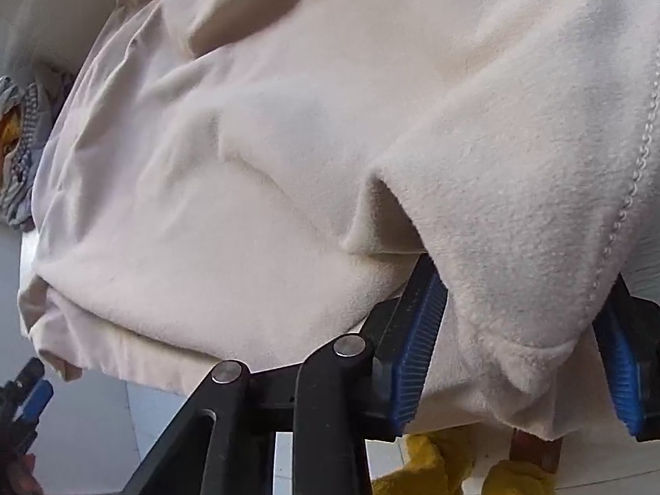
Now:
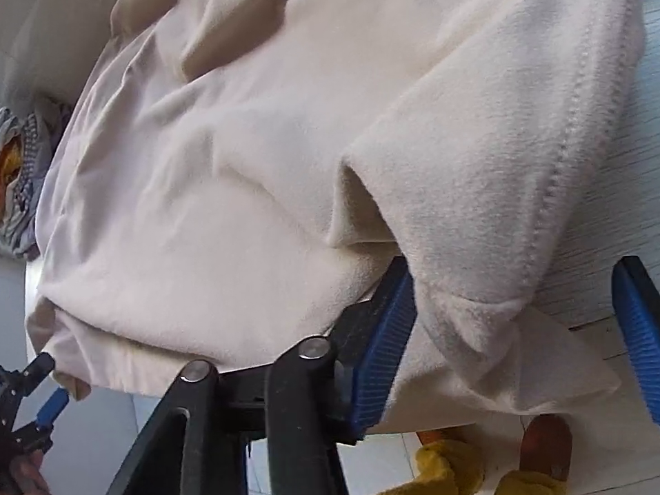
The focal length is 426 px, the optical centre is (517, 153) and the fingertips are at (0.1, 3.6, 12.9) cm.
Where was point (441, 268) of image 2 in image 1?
[494, 311]
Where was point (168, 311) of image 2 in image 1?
[169, 303]
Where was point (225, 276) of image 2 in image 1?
[230, 269]
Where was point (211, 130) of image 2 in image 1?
[218, 112]
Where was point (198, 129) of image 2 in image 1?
[204, 110]
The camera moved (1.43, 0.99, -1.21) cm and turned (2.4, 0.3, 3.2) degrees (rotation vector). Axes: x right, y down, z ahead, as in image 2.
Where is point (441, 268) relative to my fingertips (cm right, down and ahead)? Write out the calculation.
Match in image 1: (494, 311)
Lens distortion: small
Without the rotation = (494, 311) rotated by (-2.4, -0.3, -3.2) degrees = (501, 333)
Parallax in y = 333 - 268 = 65 px
Pixels from centre = 333 - 153 = 180 px
Depth = (focal length * move down - pixels from centre * move ahead) / parallax = (426 * 0.99 - 180 * (-1.21)) / 65 = (421.74 - (-217.8)) / 65 = 639.54 / 65 = 9.8 cm
Right of the camera = (x - centre x) * depth / focal length = (441 - 517) * 9.8 / 426 = -1.7 cm
Down from the camera = (y - centre y) * depth / focal length = (268 - 153) * 9.8 / 426 = 2.6 cm
From the fingertips = (right, down, depth) - fingertips = (-1.7, 2.6, 9.8) - (0.1, 3.6, 12.9) = (-1.8, -1.0, -3.1) cm
Between the fingers? maybe
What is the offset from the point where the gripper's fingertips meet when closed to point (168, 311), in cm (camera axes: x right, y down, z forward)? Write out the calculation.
Match in image 1: (169, 303)
Lens distortion: large, but it mostly cancels out here
Without the rotation = (169, 303) rotated by (-2.4, -0.3, -3.2) degrees = (169, 344)
Parallax in y = 344 - 311 = 33 px
Pixels from centre = 344 - 153 = 191 px
Depth = (focal length * move down - pixels from centre * move ahead) / parallax = (426 * 0.99 - 191 * (-1.21)) / 33 = (421.74 - (-231.11)) / 33 = 652.85 / 33 = 19.8 cm
Right of the camera ≈ -23.5 cm
Down from the camera ≈ 10.7 cm
From the fingertips = (right, down, depth) - fingertips = (-23.5, 10.7, 19.8) - (0.1, 3.6, 12.9) = (-23.6, 7.1, 6.9) cm
Between the fingers? no
